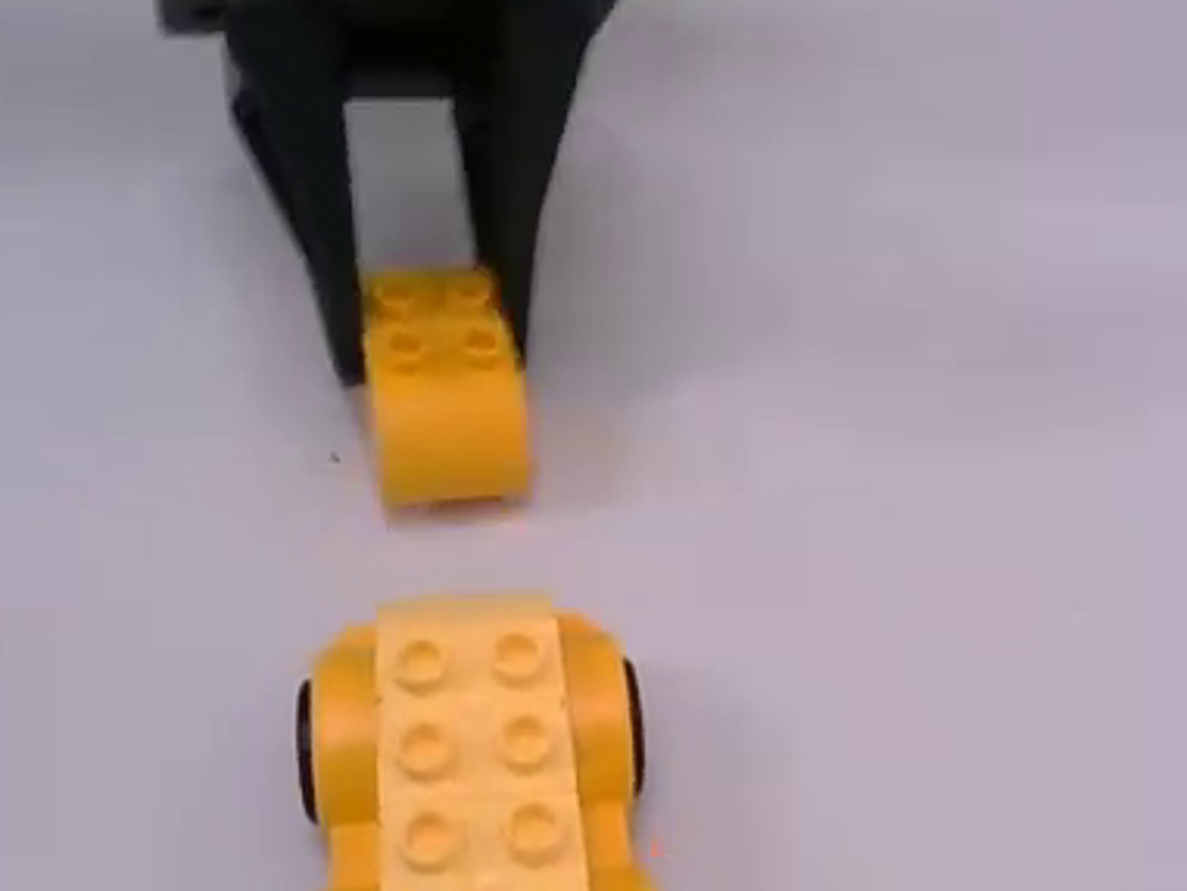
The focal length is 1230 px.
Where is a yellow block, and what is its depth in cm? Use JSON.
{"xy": [447, 387], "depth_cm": 25.7}
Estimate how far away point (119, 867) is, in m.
0.224
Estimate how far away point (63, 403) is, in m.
0.288
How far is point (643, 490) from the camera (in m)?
0.283
